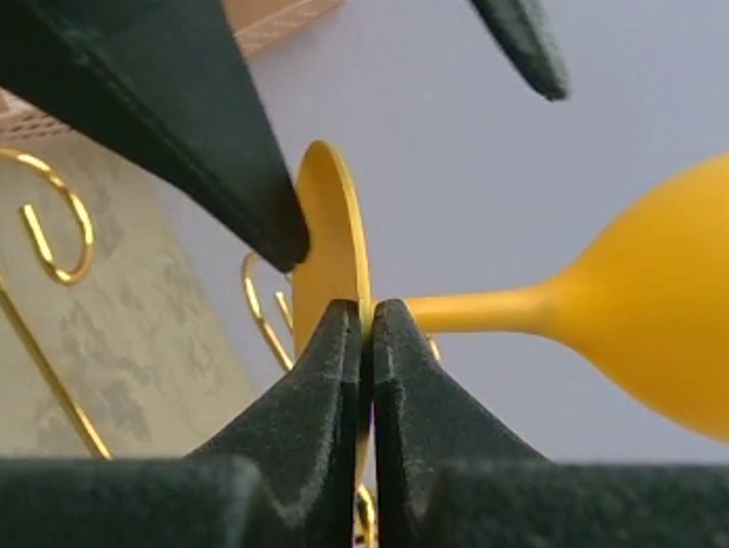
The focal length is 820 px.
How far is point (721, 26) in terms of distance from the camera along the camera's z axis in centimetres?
66.5

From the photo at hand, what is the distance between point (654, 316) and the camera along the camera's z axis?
0.572 ft

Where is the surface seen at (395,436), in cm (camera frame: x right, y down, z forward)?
(0.3, 1.7, 8.7)

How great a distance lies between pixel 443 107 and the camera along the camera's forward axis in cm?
75.4

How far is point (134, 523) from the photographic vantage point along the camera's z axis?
34 millimetres

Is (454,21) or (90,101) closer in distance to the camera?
(90,101)

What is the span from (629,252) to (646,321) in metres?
0.015

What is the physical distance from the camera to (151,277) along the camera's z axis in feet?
2.589

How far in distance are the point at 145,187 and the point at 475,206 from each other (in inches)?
13.17

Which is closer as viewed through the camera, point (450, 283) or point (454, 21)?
point (454, 21)

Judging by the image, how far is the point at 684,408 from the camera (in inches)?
7.27

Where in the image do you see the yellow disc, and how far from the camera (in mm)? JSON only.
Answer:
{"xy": [343, 226], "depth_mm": 157}

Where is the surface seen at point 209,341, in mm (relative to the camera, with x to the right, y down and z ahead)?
(-155, 67, 832)

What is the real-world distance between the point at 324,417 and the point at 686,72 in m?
0.679

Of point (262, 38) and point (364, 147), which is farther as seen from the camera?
point (364, 147)

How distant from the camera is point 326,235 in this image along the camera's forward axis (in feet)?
0.544

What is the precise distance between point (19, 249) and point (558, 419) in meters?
0.513

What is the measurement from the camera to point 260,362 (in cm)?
86.6
